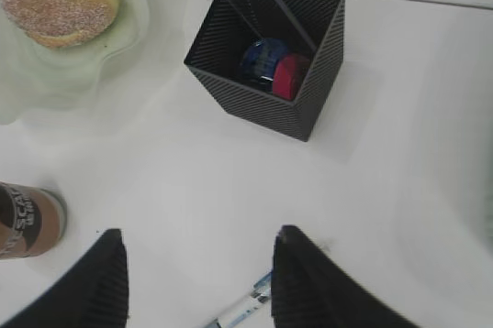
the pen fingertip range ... 23 centimetres.
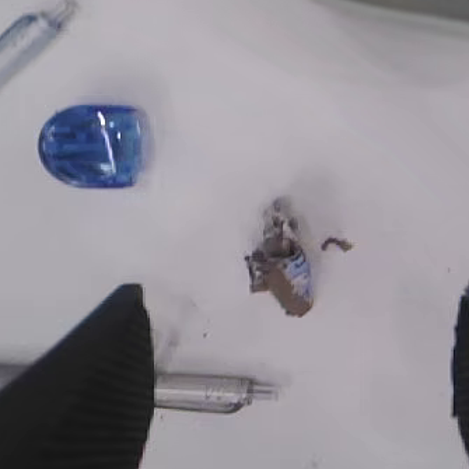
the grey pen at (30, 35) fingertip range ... 23 centimetres.
